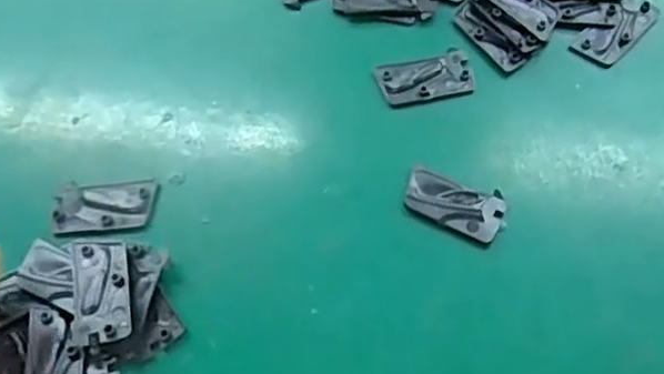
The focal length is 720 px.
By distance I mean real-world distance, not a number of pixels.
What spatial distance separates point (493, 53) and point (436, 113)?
3.1 cm

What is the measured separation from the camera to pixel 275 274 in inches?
9.42

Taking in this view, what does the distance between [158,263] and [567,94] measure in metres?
0.15

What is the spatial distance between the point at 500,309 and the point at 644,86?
97mm

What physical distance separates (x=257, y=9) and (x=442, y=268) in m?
0.12

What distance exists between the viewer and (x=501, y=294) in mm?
230

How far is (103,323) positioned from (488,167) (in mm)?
131

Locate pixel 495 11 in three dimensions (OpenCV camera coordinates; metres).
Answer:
(0.060, -0.065, 0.258)

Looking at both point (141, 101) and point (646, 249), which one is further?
point (141, 101)

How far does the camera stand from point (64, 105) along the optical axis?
270mm

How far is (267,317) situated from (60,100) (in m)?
0.11

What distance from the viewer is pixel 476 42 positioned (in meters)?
0.26

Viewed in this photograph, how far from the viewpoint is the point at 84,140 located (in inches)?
10.35

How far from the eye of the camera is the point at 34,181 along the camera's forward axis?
25.6 cm

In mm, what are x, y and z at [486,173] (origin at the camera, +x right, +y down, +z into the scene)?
(53, -4, 241)

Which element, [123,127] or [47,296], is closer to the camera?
[47,296]

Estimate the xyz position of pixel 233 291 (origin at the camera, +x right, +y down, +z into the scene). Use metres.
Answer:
(-0.031, 0.033, 0.239)

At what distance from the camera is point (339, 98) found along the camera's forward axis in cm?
25.9

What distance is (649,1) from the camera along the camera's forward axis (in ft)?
0.85

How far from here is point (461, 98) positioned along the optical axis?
25.4cm

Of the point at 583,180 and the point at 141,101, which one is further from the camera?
the point at 141,101
